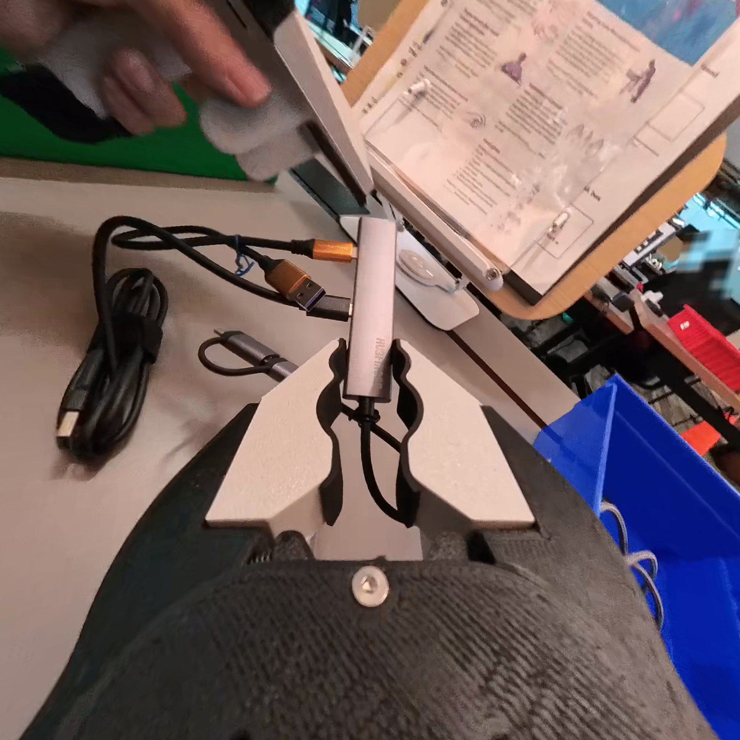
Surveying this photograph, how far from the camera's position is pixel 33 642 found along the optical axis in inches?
4.37

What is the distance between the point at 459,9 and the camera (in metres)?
0.306

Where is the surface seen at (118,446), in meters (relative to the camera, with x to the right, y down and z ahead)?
(-0.128, 0.039, 0.158)

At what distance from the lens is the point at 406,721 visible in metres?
0.038

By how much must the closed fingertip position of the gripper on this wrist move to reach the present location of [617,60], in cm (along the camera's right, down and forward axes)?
(22.5, -26.7, 13.0)

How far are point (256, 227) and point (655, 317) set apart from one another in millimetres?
1847

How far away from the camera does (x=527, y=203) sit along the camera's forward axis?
0.308m

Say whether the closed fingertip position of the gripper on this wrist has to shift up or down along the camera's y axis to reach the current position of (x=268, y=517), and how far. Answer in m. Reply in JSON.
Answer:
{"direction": "down", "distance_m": 0.045}

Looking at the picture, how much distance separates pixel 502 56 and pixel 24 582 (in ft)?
1.639

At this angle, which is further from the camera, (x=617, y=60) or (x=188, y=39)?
(x=617, y=60)

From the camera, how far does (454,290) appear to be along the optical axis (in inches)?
18.81

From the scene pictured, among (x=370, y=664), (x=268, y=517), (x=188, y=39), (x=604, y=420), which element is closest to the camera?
(x=370, y=664)

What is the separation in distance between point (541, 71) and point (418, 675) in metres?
0.442

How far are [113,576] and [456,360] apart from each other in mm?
366

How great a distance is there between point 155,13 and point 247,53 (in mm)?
31

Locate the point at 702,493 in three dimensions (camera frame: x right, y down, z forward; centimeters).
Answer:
(33.1, 12.3, 30.8)

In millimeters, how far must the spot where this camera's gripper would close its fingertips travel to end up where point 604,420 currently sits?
212

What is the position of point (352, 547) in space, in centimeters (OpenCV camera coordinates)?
(-1.0, 10.7, 18.8)

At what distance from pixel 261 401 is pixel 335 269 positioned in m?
0.301

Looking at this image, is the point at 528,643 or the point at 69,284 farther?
the point at 69,284

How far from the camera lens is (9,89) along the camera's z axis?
0.128 metres

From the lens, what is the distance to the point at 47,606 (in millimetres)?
117

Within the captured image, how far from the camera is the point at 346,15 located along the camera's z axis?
326.0 cm

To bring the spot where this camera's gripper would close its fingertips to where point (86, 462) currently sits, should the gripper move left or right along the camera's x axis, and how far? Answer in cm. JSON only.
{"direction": "left", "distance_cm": 13.5}

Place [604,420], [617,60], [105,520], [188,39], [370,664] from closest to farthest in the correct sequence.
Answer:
[370,664] < [188,39] < [105,520] < [604,420] < [617,60]

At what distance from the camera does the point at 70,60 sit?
0.130 m

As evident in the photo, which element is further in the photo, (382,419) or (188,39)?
(382,419)
